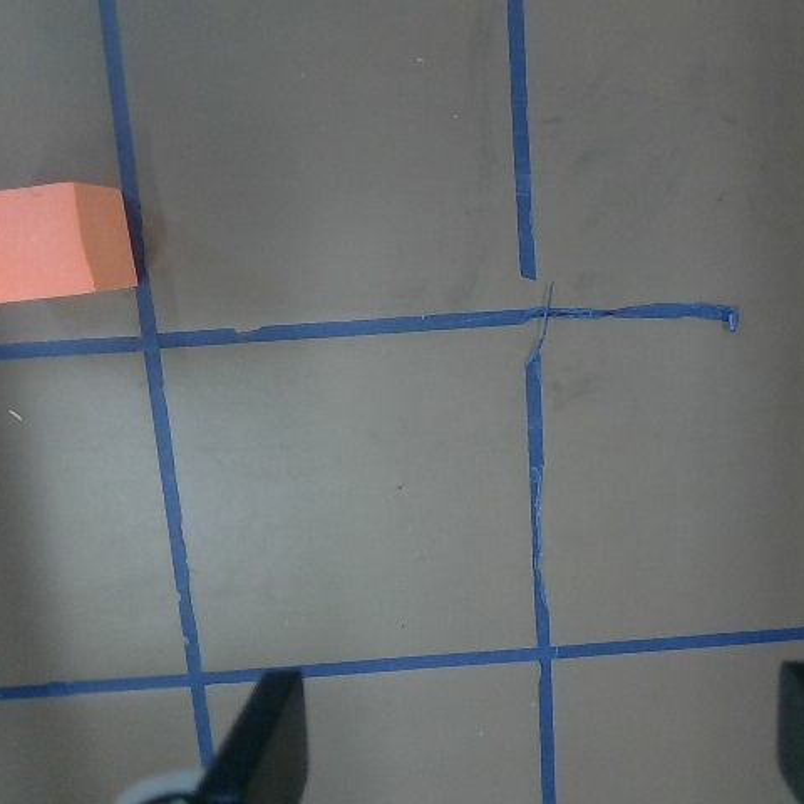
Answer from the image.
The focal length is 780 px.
**If the end effector should aim straight at the orange block near (52, 242), what in-plane move is needed (cm)? Number only. Count left and down as positive.**
[+24.6, -11.8]

**Where along the depth axis is the orange block near (52, 242), counting from the camera (cm)? Number only.**
42.1

